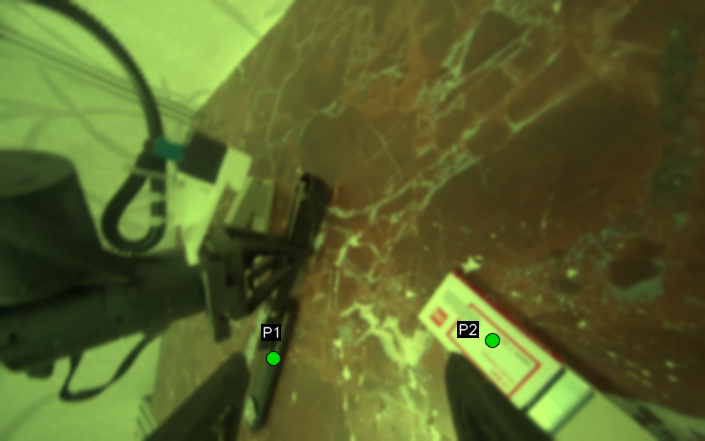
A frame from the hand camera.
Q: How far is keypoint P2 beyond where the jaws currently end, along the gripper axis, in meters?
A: 0.039 meters
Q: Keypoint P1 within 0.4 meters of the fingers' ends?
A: yes
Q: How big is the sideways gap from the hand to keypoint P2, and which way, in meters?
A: right: 0.090 meters
